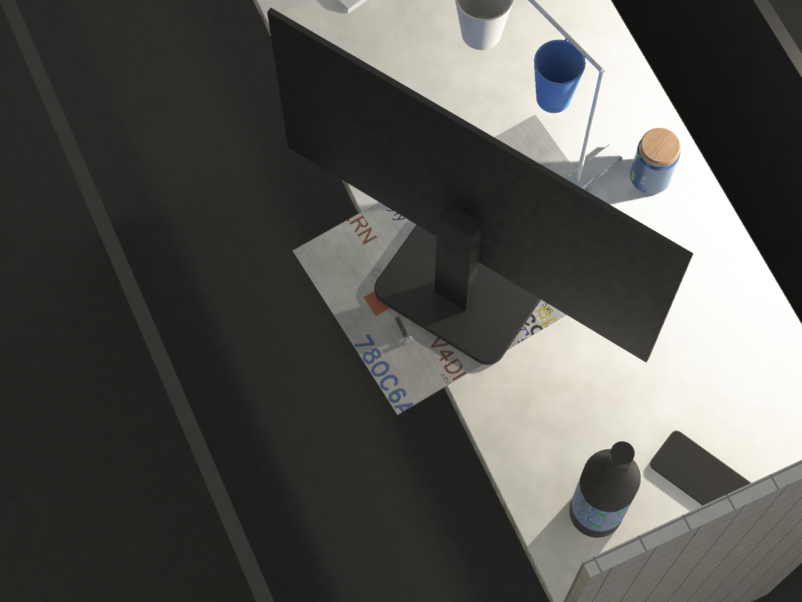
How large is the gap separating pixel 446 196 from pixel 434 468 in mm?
1183

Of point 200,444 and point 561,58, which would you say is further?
point 561,58

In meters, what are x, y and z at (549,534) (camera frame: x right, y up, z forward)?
(0.208, -0.328, 2.241)

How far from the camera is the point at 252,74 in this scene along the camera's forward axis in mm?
3516

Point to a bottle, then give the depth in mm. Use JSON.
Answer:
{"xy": [605, 491], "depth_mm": 2048}

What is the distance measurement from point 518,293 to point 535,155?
0.768 feet

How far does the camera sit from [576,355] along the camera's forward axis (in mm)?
2337

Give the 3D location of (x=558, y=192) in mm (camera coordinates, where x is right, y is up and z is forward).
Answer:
(187, 129, 1896)

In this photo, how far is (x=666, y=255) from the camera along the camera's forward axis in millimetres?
1867

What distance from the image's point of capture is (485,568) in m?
3.12

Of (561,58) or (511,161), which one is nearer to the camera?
(511,161)

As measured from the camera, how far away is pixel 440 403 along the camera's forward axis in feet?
10.63

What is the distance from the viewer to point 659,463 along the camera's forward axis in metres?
2.27

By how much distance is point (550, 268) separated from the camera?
2102mm

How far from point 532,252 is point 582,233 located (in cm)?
15.0

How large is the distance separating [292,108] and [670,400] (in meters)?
0.69

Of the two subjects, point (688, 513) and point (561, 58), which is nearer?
point (688, 513)

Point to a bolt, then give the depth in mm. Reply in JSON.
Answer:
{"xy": [403, 331], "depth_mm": 2342}

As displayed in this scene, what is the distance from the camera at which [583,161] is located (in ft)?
7.75
